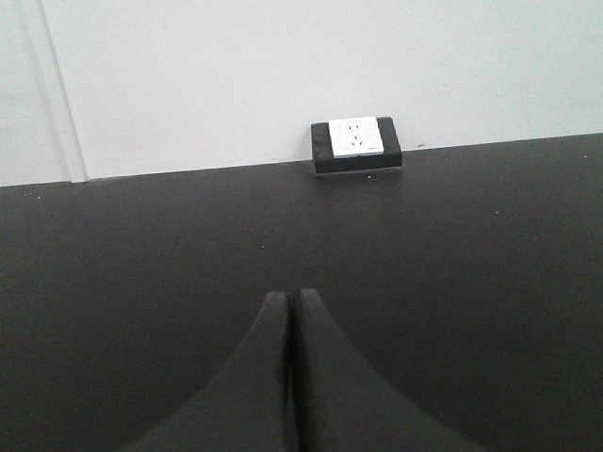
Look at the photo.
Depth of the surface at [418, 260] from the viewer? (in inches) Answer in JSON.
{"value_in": 19.1}

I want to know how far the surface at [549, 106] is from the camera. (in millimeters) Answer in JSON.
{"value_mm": 847}

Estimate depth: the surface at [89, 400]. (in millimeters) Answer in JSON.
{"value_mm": 335}

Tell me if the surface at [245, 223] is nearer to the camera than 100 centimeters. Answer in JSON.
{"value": true}

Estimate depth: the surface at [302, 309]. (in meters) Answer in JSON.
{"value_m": 0.105}

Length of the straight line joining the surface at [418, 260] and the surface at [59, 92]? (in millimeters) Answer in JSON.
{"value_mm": 666}

